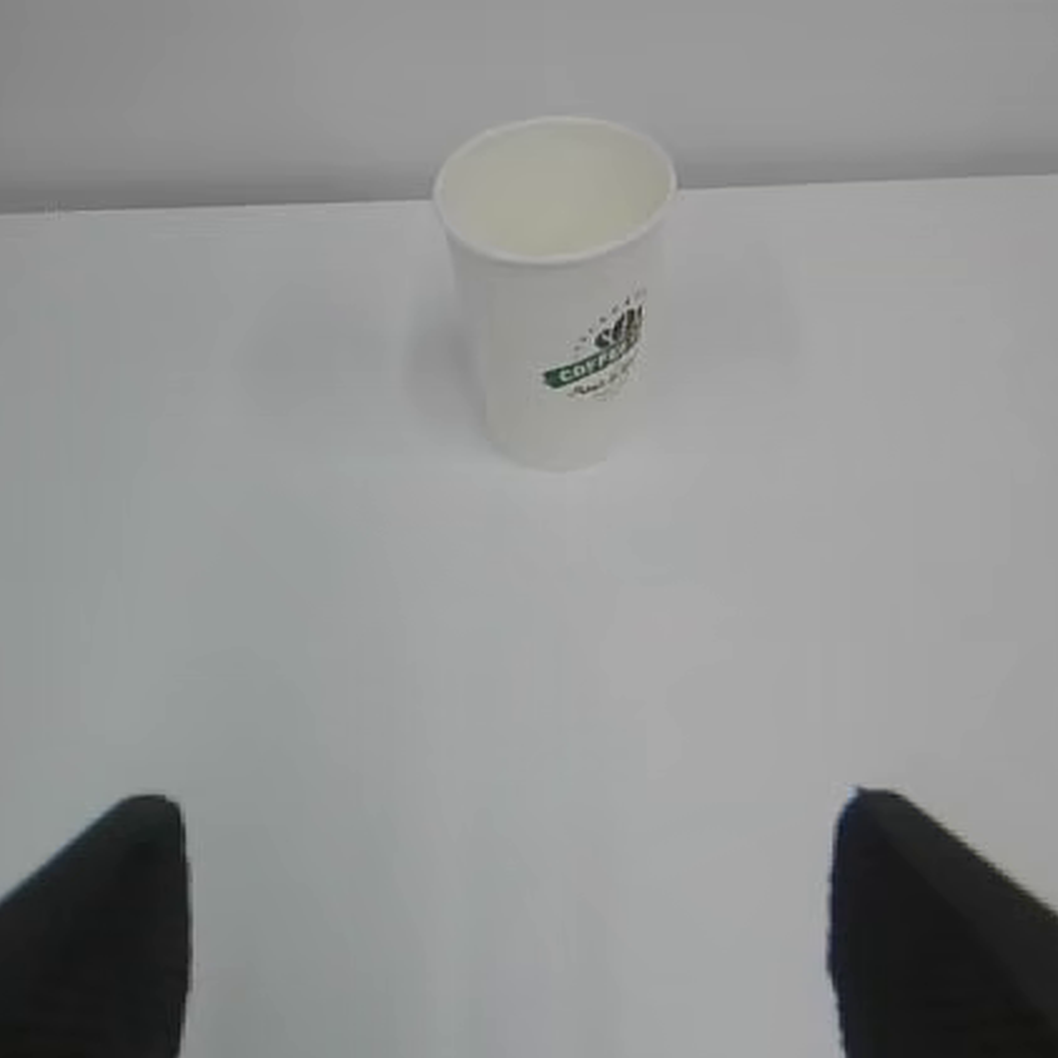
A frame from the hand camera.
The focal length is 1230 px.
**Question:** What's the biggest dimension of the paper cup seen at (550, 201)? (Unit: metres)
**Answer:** approx. 0.130 m

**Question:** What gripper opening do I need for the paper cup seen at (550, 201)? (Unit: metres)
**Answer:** approx. 0.071 m

